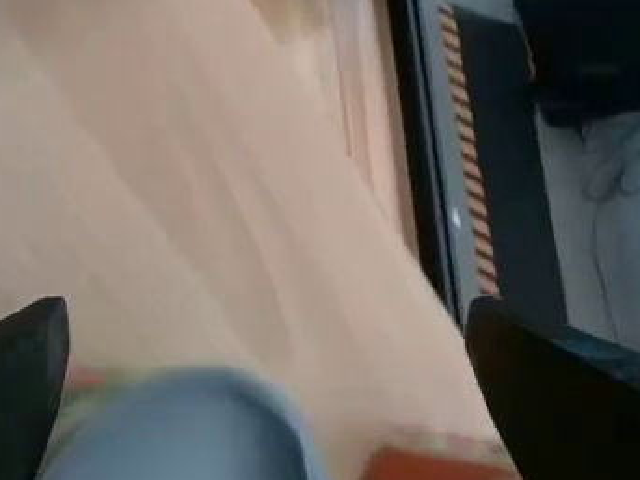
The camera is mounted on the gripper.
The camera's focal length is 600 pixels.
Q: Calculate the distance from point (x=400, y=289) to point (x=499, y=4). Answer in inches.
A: Approx. 95.6 in
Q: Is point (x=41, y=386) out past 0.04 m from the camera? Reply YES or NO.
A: YES
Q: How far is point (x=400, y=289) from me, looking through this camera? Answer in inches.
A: Approx. 9.3 in
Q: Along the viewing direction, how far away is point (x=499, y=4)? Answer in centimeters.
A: Approx. 239.0 cm
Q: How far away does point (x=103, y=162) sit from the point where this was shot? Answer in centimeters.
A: Approx. 16.0 cm
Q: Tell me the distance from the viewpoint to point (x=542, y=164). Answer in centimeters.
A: Approx. 237.9 cm
